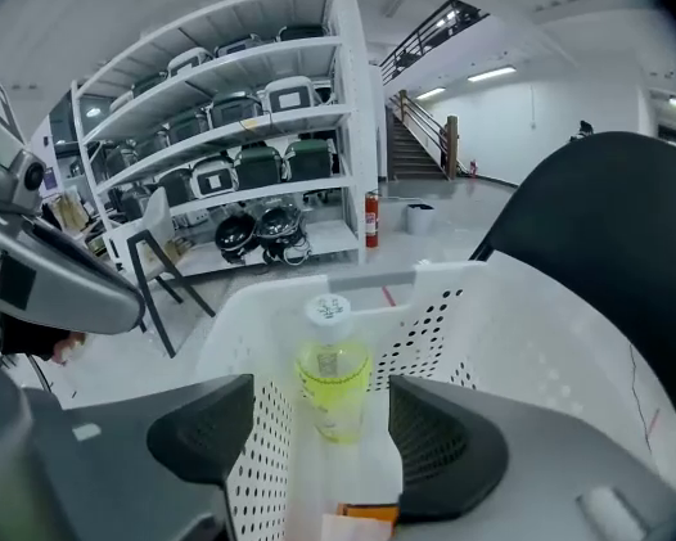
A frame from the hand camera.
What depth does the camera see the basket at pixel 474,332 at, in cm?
About 18.8 centimeters from the camera.

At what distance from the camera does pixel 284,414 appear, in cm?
Pixel 284,414 sits about 19.9 centimeters away.

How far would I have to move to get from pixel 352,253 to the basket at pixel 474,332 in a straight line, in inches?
Around 55.1 inches.

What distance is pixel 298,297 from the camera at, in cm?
About 17.0 centimeters from the camera.

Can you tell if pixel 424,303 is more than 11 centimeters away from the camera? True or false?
True.

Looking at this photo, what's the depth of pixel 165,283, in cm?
About 106.7 centimeters from the camera.

